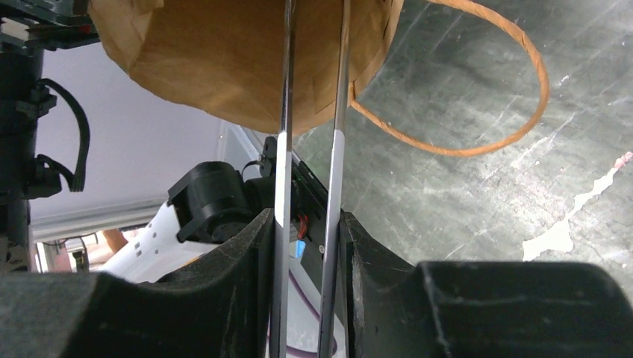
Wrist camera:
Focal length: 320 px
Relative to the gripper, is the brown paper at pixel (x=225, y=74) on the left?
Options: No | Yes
Yes

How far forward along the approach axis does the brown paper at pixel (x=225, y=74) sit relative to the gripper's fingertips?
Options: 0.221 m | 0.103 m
0.103 m

